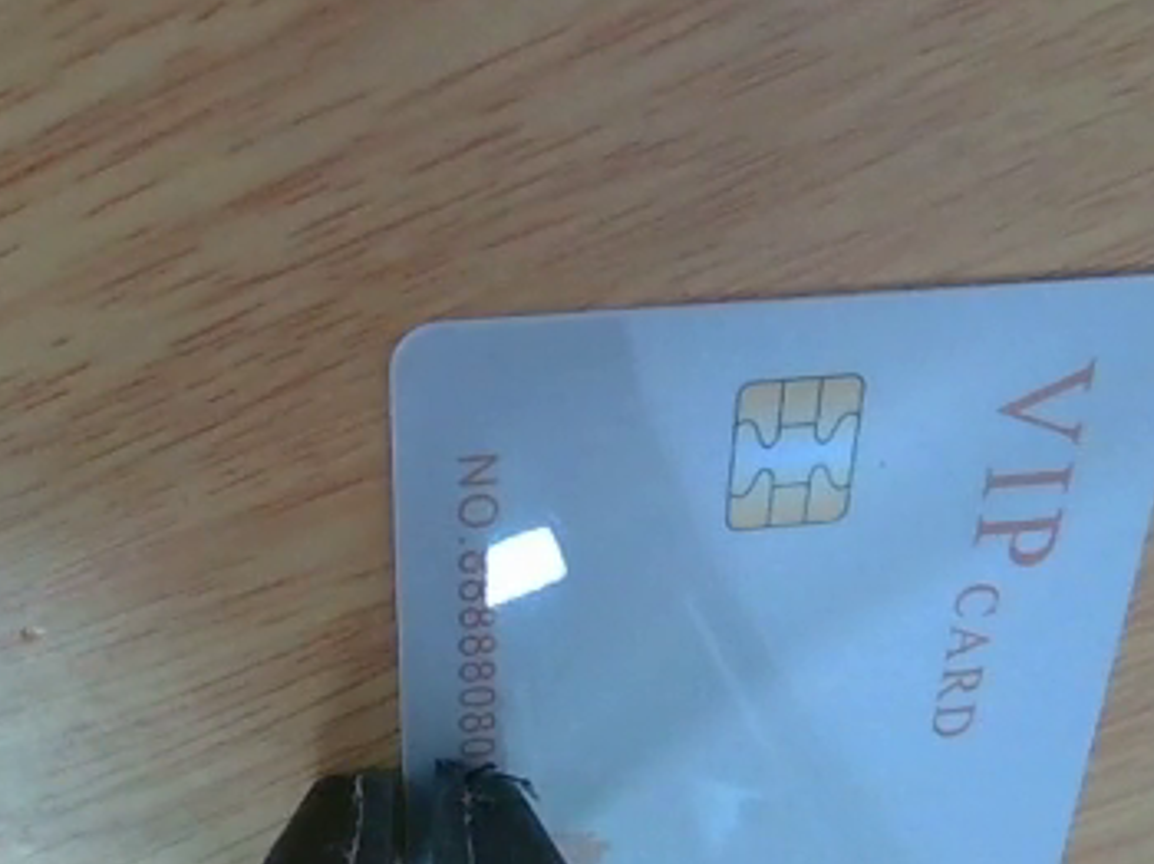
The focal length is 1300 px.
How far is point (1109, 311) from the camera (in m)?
0.085
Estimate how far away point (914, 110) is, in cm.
7.7
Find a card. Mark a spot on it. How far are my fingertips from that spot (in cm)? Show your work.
Where the fingertips would meet: pixel (414, 839), depth ≈ 9.5 cm
Card: pixel (769, 572), depth ≈ 9.0 cm
Ahead = object depth - fingertip depth = 9.0 - 9.5 = -0.5 cm
Right of the fingertips ≈ 2.5 cm
Down from the fingertips ≈ -2.1 cm
Straight-line distance = sqrt(ahead^2 + right^2 + down^2) = sqrt((-0.5)^2 + 2.5^2 + (-2.1)^2) = 3.3 cm
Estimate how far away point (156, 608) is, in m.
0.085
